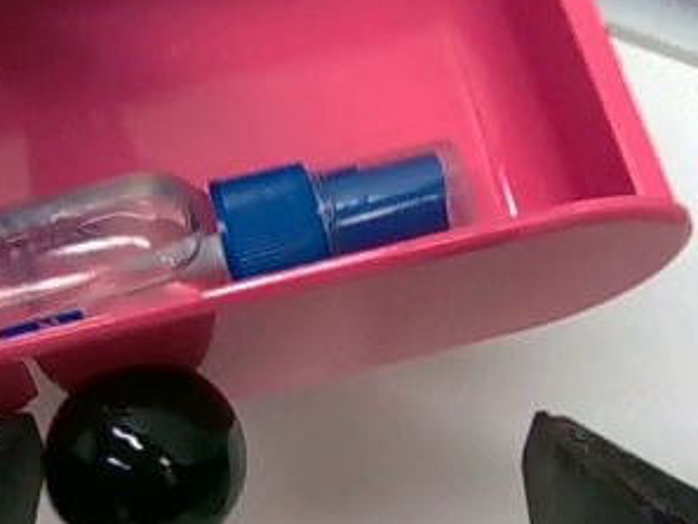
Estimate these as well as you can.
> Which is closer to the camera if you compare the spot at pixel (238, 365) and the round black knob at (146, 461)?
In the depth comparison of the spot at pixel (238, 365) and the round black knob at (146, 461), the closer one is the round black knob at (146, 461).
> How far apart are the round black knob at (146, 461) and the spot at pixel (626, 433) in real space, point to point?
The round black knob at (146, 461) and the spot at pixel (626, 433) sit about 18.8 centimeters from each other.
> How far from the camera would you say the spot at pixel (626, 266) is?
The distance between the lens and the spot at pixel (626, 266) is 14.7 centimeters.
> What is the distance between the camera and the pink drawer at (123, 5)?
The distance between the lens and the pink drawer at (123, 5) is 20.0 centimeters.
